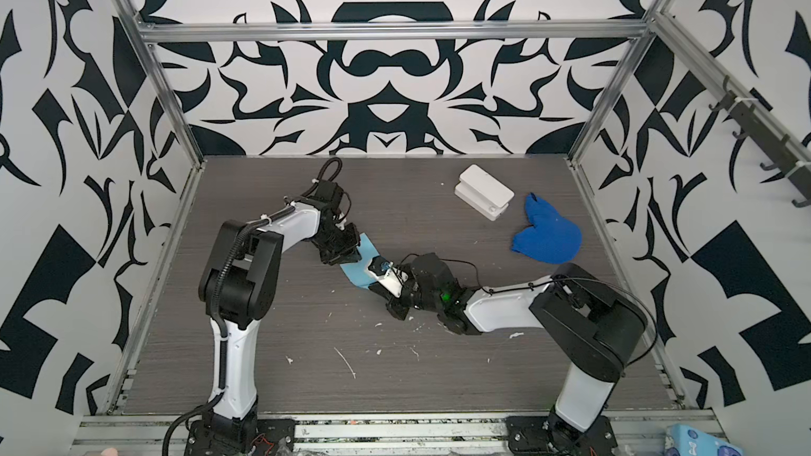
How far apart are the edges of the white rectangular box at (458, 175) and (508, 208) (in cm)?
15.8
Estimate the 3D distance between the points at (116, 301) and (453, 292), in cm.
74.9
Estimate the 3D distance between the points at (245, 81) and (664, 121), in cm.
103.5
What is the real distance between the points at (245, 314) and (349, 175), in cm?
71.4
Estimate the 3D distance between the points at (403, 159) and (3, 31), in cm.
96.0
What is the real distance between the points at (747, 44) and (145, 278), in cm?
138.3
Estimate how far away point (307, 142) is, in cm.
124.4
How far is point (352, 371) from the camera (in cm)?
83.9
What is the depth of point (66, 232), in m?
0.751
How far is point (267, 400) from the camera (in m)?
0.817
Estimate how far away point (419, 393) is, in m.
0.815
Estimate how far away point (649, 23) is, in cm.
93.4
